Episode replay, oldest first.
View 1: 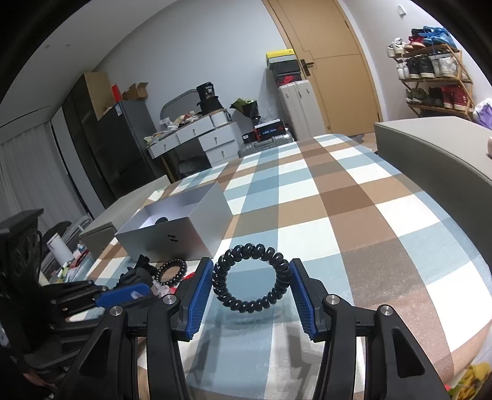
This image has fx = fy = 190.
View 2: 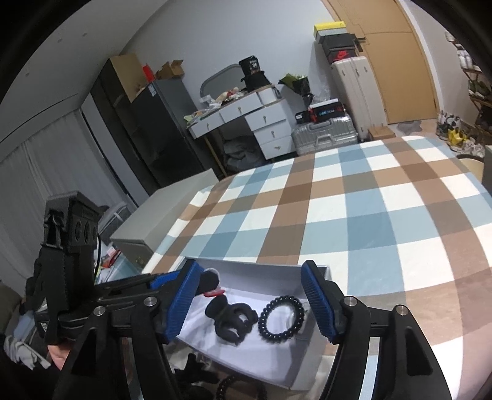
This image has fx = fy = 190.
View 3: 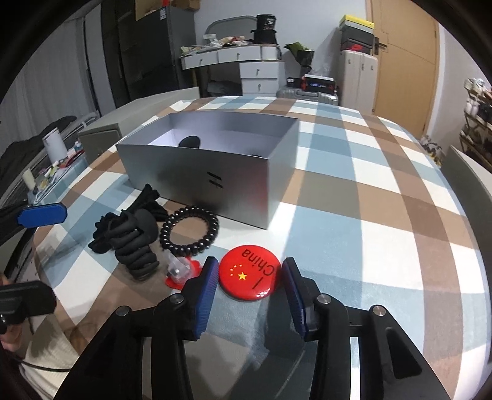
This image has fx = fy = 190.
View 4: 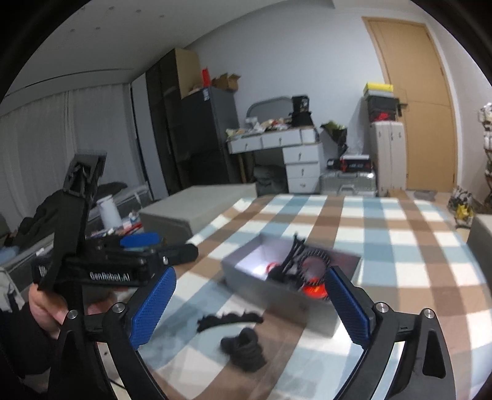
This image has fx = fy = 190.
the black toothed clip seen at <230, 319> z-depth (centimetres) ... 23.4
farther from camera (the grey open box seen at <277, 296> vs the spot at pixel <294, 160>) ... spot at pixel <294, 160>
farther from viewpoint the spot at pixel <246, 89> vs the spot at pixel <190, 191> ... spot at pixel <246, 89>
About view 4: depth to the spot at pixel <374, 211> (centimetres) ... 45.9
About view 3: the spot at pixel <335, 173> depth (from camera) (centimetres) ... 20.8
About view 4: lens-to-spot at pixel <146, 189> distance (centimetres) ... 170.1
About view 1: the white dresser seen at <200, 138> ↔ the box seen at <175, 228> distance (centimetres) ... 171.4
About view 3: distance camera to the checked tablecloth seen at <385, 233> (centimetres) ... 14.3
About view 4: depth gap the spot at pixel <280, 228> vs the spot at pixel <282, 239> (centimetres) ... 17.9
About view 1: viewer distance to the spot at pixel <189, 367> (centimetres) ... 11.0
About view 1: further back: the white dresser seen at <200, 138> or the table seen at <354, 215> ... white dresser
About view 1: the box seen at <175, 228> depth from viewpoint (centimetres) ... 21.4
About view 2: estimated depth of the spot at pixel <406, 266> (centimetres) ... 14.8
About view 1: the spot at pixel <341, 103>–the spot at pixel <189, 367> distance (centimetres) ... 242.9
